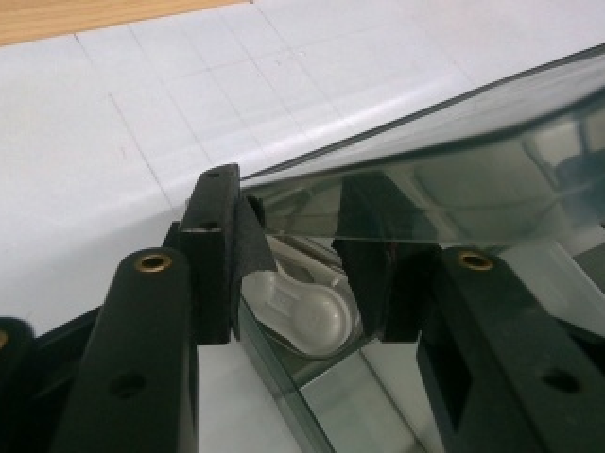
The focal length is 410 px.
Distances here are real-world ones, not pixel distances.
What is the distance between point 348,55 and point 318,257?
7.22 inches

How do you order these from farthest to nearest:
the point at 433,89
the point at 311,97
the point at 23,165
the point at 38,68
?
1. the point at 433,89
2. the point at 311,97
3. the point at 38,68
4. the point at 23,165

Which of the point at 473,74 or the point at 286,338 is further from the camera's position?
the point at 473,74

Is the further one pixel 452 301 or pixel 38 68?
pixel 38 68

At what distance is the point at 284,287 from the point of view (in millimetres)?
161

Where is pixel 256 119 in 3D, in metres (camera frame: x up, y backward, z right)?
(0.062, -0.238, -0.027)

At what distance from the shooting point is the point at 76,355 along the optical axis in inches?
2.62

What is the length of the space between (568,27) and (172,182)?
394mm

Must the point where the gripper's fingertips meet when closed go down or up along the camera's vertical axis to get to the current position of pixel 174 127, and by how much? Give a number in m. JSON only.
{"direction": "up", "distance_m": 0.050}

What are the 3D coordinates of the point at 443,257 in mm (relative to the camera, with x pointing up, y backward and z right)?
(-6, -84, 28)

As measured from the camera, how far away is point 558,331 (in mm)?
66

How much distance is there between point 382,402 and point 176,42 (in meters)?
0.232

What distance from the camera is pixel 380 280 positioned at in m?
0.094

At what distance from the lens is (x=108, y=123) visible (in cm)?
20.8

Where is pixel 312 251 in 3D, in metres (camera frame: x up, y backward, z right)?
(-0.010, -0.161, 0.004)

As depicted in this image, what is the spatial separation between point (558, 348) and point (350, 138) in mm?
203

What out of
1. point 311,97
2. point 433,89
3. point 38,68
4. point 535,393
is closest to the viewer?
point 535,393

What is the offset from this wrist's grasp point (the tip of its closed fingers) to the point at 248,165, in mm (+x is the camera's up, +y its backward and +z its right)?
(29, -114, -26)

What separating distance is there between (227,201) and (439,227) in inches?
1.91

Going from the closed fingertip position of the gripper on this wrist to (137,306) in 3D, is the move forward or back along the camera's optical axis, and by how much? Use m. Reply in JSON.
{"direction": "back", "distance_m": 0.042}

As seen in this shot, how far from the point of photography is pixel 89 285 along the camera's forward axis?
0.170 m

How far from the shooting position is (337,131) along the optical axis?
252 millimetres

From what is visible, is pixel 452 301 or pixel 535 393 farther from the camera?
pixel 452 301

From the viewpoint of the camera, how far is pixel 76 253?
0.174 m

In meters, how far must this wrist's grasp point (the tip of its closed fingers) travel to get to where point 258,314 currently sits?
0.072

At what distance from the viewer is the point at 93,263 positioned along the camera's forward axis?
0.573 ft

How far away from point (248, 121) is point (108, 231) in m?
0.100
